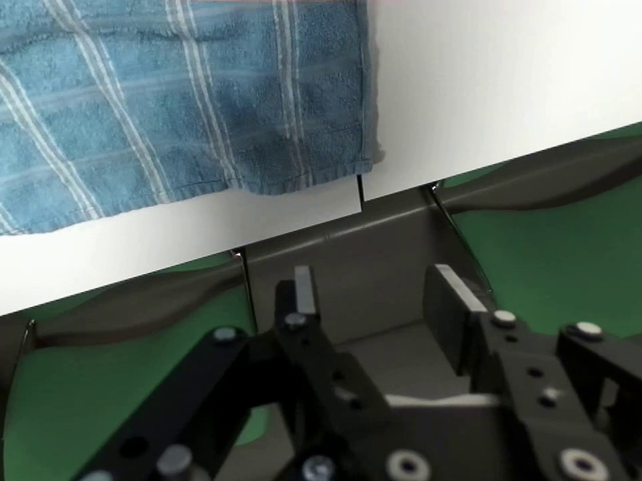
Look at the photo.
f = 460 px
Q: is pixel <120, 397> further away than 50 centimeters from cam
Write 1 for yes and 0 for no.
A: 1
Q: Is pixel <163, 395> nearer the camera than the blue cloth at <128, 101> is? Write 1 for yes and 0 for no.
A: 1
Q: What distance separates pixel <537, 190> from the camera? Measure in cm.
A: About 87.4 centimeters.
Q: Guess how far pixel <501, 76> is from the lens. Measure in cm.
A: About 35.2 centimeters.
